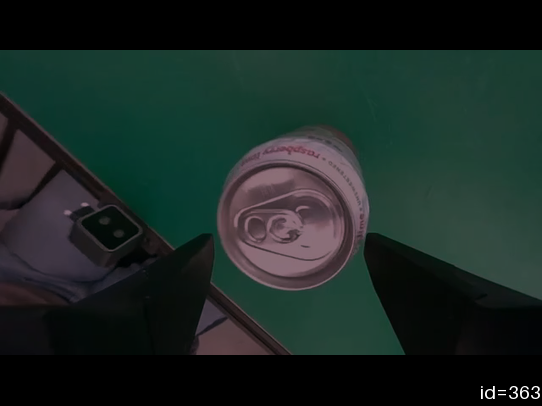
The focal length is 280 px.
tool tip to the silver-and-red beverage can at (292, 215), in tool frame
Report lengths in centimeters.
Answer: left 0.2; up 1.2; forward 0.3
